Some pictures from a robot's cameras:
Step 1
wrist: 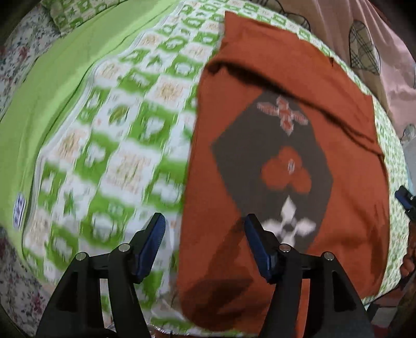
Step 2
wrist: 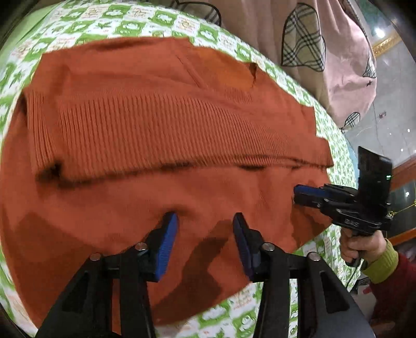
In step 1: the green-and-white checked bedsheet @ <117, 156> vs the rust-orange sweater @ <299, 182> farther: The rust-orange sweater.
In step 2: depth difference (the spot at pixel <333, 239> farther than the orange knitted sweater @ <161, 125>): 6.4 inches.
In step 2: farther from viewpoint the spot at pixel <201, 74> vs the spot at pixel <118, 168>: The spot at pixel <201, 74>.
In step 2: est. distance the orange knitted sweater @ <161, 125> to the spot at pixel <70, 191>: 3.6 inches.
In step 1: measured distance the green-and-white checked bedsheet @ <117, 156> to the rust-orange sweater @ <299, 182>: 7.3 inches.
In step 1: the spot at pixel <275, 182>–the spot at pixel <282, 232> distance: 2.0 inches.
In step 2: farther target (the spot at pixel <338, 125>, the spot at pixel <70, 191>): The spot at pixel <338, 125>.
